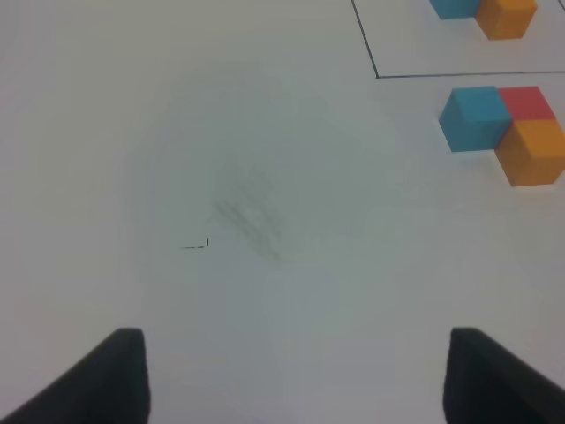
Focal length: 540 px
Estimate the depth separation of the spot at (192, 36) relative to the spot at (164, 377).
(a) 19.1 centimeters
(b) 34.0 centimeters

a

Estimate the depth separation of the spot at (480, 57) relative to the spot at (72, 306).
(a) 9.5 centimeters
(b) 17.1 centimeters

b

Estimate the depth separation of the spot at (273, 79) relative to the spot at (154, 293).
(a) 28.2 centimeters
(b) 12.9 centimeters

b

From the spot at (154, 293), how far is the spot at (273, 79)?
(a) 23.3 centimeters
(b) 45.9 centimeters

a

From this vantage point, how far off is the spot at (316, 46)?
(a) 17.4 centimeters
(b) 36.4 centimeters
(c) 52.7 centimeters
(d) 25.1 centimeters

c

